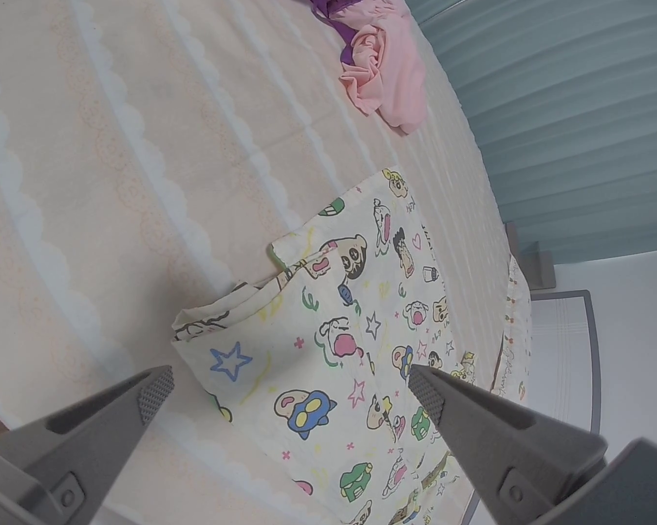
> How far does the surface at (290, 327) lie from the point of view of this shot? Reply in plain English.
The surface at (290, 327) has a depth from the camera of 15.5 centimeters.
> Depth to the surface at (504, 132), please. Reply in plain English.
The surface at (504, 132) appears at a camera distance of 113.5 centimeters.
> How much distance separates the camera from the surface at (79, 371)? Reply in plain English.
The surface at (79, 371) appears at a camera distance of 8.4 centimeters.
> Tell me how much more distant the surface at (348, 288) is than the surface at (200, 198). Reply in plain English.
The range offset of the surface at (348, 288) beyond the surface at (200, 198) is 6.0 centimeters.
